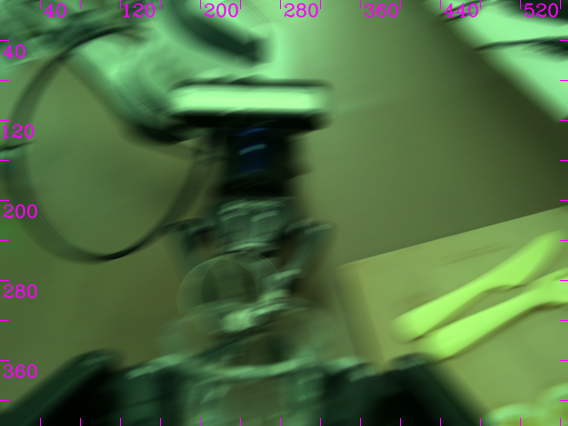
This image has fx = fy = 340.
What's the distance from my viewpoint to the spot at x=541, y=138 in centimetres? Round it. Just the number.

43

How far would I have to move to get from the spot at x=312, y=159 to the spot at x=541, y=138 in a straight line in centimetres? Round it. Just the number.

29

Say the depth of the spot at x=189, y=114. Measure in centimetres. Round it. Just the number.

23

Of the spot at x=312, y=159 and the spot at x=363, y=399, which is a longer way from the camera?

spot at x=312, y=159

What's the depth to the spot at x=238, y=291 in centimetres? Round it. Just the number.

24

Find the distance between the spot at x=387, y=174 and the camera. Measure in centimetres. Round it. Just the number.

45

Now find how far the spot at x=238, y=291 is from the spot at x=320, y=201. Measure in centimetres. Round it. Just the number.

23

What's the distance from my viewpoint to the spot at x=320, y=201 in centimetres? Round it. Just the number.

44

